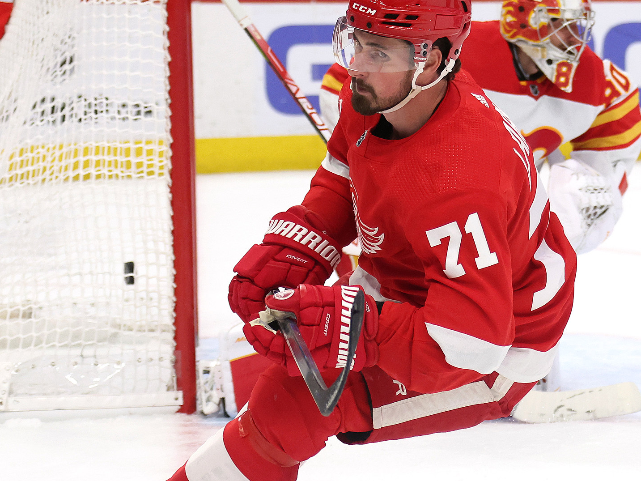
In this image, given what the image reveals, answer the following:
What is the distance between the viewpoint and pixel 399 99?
11.8 ft

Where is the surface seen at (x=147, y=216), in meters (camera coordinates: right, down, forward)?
(-0.44, -0.06, 6.53)

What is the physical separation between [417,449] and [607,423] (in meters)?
0.59

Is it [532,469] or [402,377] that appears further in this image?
[532,469]

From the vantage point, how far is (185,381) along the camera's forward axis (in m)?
6.23

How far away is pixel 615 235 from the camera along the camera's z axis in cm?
1186

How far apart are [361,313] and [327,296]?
0.06 metres

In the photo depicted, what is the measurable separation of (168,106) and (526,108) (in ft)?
2.91

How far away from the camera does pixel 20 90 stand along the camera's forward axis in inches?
259

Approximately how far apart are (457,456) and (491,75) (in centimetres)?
119

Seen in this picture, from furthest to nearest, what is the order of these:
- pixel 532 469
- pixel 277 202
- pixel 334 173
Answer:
pixel 277 202 → pixel 532 469 → pixel 334 173

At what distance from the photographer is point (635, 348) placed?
7.63m

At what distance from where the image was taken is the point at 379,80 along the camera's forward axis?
11.8ft

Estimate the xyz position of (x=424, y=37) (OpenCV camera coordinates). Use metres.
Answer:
(0.14, -0.28, 3.60)

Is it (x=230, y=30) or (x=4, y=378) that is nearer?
(x=4, y=378)

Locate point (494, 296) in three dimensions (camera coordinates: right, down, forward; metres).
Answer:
(0.23, 0.07, 3.39)

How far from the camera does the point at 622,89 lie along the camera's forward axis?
658 centimetres

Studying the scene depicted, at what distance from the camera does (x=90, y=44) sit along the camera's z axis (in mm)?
6868

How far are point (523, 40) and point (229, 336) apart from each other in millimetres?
1183

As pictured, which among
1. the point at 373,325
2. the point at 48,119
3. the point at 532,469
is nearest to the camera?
the point at 373,325

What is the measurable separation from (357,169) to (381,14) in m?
0.28

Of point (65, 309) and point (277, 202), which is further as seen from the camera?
point (277, 202)

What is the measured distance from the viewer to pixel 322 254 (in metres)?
4.00
